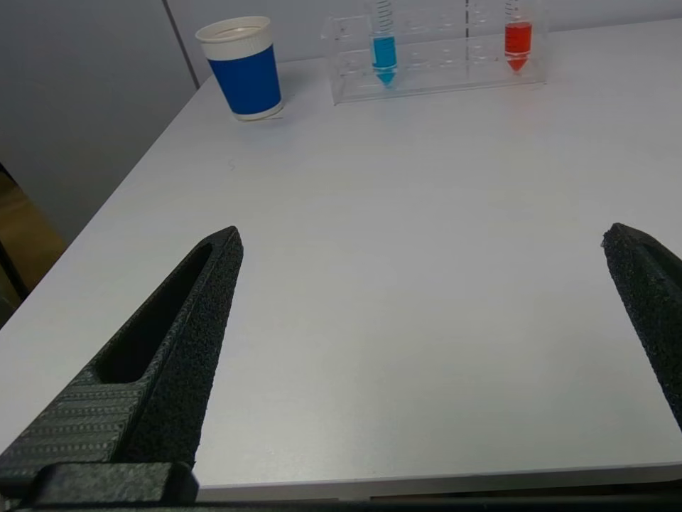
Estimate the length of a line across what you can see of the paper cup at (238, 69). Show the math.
Physical size ≈ 6.4 cm
Edge pixels: (214, 73), (275, 64)
Size in the image = sqrt((275 - 214)^2 + (73 - 64)^2) = 62 px
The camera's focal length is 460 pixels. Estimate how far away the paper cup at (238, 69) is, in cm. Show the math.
Depth = focal length * physical size / size in the image = 460 * 6.4 / 62 = 47.5 cm
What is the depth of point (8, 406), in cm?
25.9
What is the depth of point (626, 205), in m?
0.326
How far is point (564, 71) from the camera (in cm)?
52.0
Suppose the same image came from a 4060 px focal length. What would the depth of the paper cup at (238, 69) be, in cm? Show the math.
Depth = focal length * physical size / size in the image = 4060 * 6.4 / 62 = 419.1 cm
